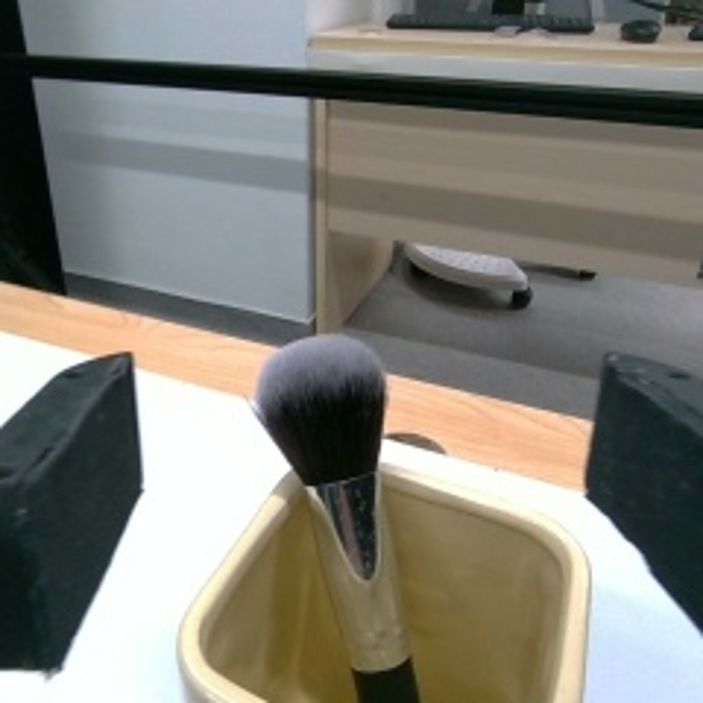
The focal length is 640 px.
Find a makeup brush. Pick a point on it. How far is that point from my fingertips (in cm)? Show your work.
Where the fingertips would meet: pixel (359, 388), depth ≈ 11.2 cm
Makeup brush: pixel (320, 396), depth ≈ 16.0 cm
Forward = object depth - fingertip depth = 16.0 - 11.2 = 4.8 cm
Right of the fingertips ≈ -0.6 cm
Down from the fingertips ≈ 0.5 cm
Distance = sqrt(forward^2 + right^2 + down^2) = sqrt(4.8^2 + (-0.6)^2 + 0.5^2) = 4.9 cm
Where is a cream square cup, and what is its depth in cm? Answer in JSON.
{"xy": [493, 566], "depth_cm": 17.6}
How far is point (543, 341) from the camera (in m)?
1.69
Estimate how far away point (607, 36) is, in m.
1.22
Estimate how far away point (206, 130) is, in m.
1.50
